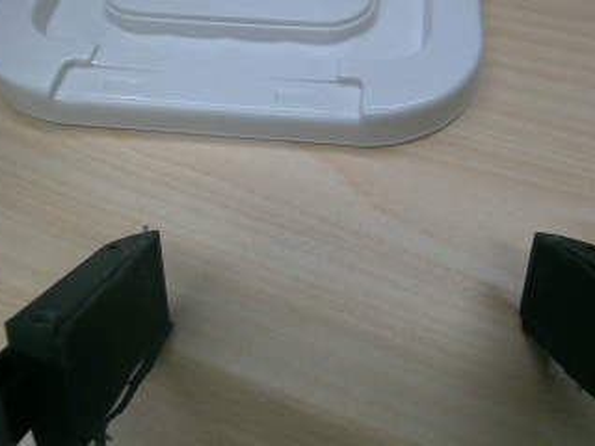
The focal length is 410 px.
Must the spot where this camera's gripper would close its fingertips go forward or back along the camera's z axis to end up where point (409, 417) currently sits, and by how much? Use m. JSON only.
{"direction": "back", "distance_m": 0.023}

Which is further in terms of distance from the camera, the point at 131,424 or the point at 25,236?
the point at 25,236

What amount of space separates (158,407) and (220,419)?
0.047ft

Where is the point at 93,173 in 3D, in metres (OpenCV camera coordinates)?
(-0.061, -0.015, 0.122)

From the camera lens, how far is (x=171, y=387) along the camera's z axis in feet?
0.305

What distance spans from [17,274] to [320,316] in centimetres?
8.1

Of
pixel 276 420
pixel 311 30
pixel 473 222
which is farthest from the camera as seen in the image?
pixel 311 30

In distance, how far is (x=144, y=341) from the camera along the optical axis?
7.7 cm

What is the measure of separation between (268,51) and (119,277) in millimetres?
97

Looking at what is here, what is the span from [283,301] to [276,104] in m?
0.057

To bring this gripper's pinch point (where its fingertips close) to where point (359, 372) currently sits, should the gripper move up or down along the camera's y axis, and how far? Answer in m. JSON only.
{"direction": "down", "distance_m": 0.028}

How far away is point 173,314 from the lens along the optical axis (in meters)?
0.101

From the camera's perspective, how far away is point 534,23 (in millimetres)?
149

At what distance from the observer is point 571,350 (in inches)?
2.87

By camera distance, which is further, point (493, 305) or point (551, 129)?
point (551, 129)

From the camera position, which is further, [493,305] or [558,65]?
[558,65]

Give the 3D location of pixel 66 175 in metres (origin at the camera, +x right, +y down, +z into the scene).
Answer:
(-0.069, -0.014, 0.122)

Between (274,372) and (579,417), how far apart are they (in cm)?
6.9

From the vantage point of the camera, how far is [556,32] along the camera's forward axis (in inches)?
5.76

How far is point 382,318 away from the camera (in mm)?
99

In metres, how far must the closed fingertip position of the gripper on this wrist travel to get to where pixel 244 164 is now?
0.038

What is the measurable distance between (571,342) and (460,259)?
0.036 m

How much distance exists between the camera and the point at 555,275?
2.97 inches

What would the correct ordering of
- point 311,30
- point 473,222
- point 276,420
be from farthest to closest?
point 311,30, point 473,222, point 276,420

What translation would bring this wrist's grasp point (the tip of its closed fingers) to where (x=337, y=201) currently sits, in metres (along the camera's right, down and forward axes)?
(0.000, -0.013, 0.003)

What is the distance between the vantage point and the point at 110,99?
12.1cm

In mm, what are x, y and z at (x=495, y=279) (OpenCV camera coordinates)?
(51, 15, 103)
